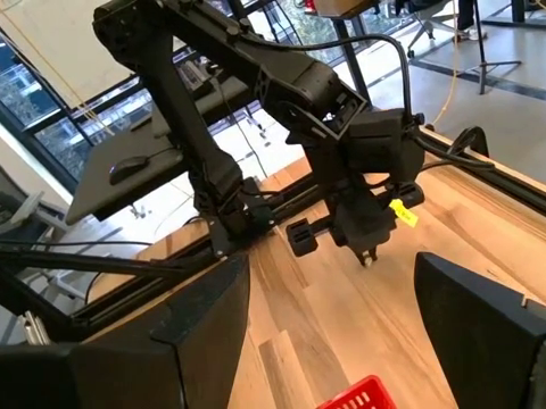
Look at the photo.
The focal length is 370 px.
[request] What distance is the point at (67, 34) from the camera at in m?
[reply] 2.59m
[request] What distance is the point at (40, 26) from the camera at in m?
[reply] 2.54m
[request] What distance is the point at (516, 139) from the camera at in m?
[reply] 1.77m
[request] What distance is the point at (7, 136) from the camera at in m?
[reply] 3.16m
